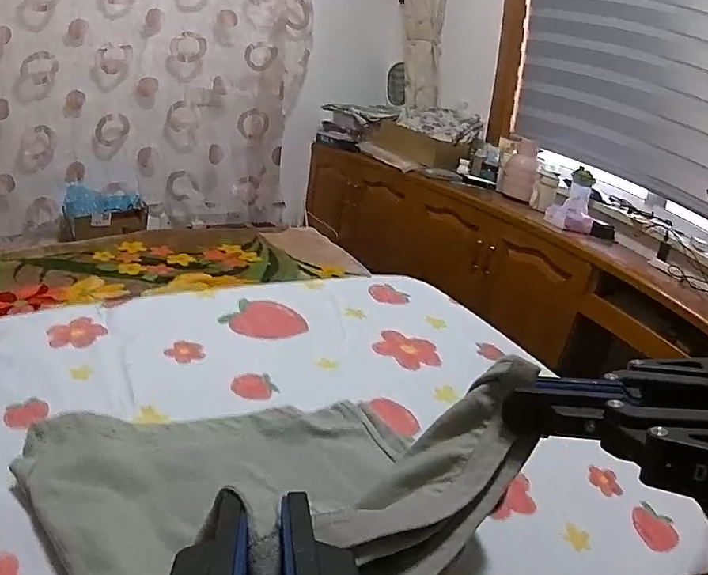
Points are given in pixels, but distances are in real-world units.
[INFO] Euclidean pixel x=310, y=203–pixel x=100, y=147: 1.0 meters
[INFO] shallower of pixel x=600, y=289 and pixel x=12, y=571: pixel x=12, y=571
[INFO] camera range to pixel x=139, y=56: 1.7 meters
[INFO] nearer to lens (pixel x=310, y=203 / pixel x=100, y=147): pixel x=100, y=147
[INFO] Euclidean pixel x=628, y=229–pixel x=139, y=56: 1.9 meters
